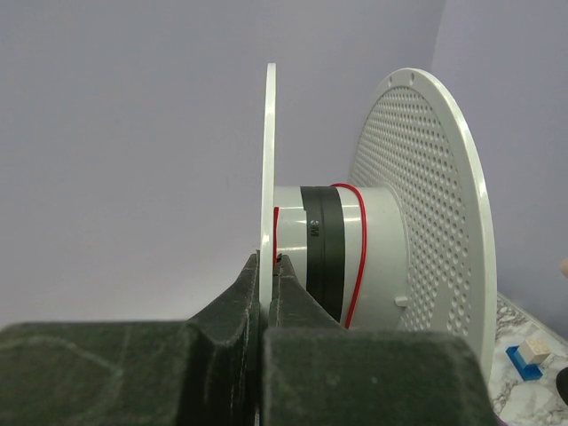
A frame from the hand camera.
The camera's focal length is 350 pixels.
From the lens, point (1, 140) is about 0.45 meters away.
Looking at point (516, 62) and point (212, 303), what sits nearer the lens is point (212, 303).
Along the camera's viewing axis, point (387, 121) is 0.18 meters out.
